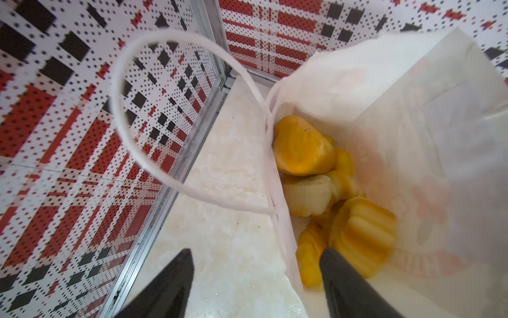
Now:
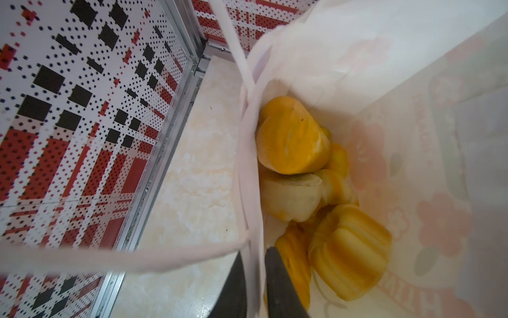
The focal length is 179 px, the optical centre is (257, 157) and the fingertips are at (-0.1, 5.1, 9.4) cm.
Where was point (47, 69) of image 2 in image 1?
[123, 79]
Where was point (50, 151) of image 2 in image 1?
[114, 138]
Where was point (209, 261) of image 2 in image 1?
[221, 250]
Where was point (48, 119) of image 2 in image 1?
[117, 115]
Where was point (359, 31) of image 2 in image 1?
[340, 64]
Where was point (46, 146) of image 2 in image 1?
[112, 134]
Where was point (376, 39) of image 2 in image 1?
[354, 68]
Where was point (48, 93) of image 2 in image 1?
[121, 96]
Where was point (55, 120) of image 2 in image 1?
[121, 116]
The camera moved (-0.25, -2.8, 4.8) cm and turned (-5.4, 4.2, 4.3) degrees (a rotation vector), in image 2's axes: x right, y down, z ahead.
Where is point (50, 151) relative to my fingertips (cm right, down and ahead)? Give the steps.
Same point in image 1: (114, 138)
Lens distortion: small
Without the rotation = (114, 138) rotated by (5.4, -4.2, -4.3) degrees = (87, 131)
Shift in x = 87 - 50 = 37 px
Pixels from centre = 87 - 257 = -170 px
Depth = (focal length * move right - pixels from centre * move ahead) / shift = (179 * (-0.25) - (-170) * 4.8) / 37 = (-44.75 - (-816)) / 37 = 771.25 / 37 = 20.8 cm
Right of the camera = (x - centre x) * depth / focal length = (50 - 257) * 20.8 / 179 = -24.1 cm
Down from the camera = (y - centre y) * depth / focal length = (151 - 157) * 20.8 / 179 = -0.7 cm
Offset = (right, down, depth) - fingertips = (-24.1, -0.7, 20.8) - (-0.1, 5.1, 9.4) = (-24.0, -5.8, 11.4) cm
Between the fingers? no
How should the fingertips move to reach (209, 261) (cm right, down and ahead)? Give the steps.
Same point in image 1: (221, 250)
Lens distortion: small
Without the rotation = (221, 250) rotated by (5.4, -4.2, -4.3) degrees = (215, 234)
Shift in y = 234 - 261 = -27 px
Pixels from centre = 234 - 157 = 77 px
Depth = (focal length * move down - pixels from centre * move ahead) / shift = (179 * (-2.8) - 77 * 4.8) / (-27) = (-501.2 - 369.6) / (-27) = -870.8 / (-27) = 32.3 cm
Right of the camera ≈ -8.7 cm
Down from the camera ≈ 17.7 cm
Offset = (right, down, depth) - fingertips = (-8.7, 17.7, 32.3) - (-0.1, 5.1, 9.4) = (-8.6, 12.6, 22.9) cm
Between the fingers? no
